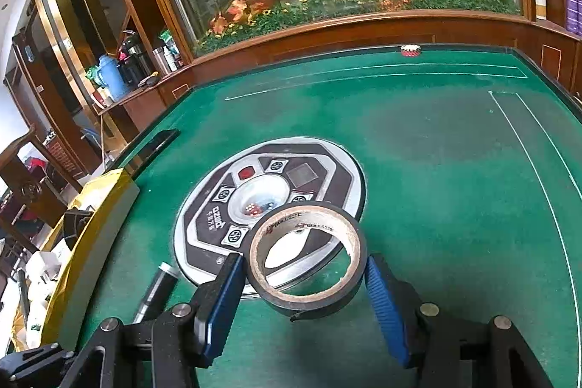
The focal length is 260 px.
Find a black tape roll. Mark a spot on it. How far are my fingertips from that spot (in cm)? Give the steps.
Where the fingertips would meet: at (307, 261), depth: about 12.9 cm
Black tape roll: at (319, 215), depth: about 13.3 cm
Forward = object depth - fingertip depth = 13.3 - 12.9 = 0.4 cm
Right of the fingertips: about 0.6 cm
Down from the fingertips: about -2.3 cm
Total distance = sqrt(forward^2 + right^2 + down^2) = sqrt(0.4^2 + 0.6^2 + (-2.3)^2) = 2.4 cm
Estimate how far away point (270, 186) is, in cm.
25.3
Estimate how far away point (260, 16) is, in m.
1.073
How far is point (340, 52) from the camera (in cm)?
49.3
